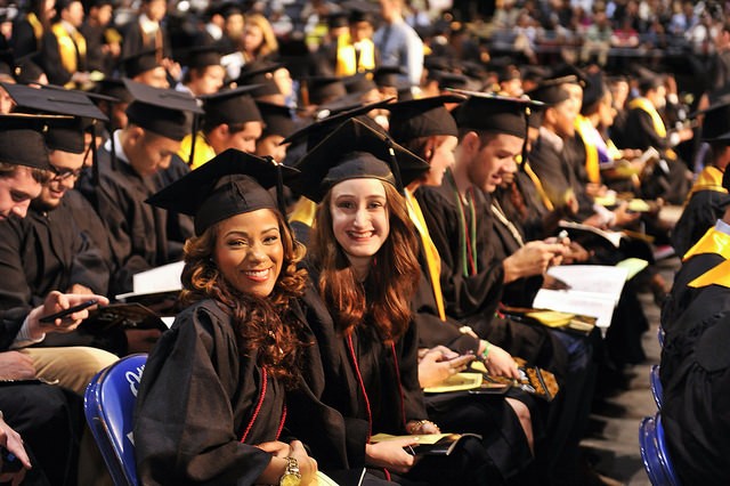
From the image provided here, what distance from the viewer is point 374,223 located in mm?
3240

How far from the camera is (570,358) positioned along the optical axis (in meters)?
4.93

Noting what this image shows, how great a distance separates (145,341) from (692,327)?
1892 mm

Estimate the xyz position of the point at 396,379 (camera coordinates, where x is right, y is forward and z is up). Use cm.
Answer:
(10, 329, -44)

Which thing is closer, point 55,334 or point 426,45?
point 55,334

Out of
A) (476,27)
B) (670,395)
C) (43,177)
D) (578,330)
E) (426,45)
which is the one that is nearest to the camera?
(670,395)

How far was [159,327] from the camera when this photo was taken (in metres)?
3.67

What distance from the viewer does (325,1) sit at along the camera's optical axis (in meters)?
18.2

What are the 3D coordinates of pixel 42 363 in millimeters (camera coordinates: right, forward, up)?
(-1129, 3600, -422)

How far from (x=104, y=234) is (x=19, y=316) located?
1.19 m

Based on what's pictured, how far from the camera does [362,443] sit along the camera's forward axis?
3043 mm

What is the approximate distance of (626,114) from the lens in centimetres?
1303

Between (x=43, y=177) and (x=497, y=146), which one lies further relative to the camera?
(x=497, y=146)

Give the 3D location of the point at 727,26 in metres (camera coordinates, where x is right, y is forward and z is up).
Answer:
(5.47, 15.53, 3.27)

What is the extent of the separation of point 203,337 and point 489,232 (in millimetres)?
2543

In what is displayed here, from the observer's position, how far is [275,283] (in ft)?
9.52

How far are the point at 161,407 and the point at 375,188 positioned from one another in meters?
1.12

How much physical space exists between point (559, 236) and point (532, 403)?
1.47 m

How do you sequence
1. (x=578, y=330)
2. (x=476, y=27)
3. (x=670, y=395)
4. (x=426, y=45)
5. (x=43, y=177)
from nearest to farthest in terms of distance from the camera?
(x=670, y=395)
(x=43, y=177)
(x=578, y=330)
(x=426, y=45)
(x=476, y=27)

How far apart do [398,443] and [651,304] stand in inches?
224

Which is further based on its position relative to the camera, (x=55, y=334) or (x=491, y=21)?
(x=491, y=21)

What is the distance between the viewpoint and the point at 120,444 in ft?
8.33

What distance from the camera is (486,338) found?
453cm
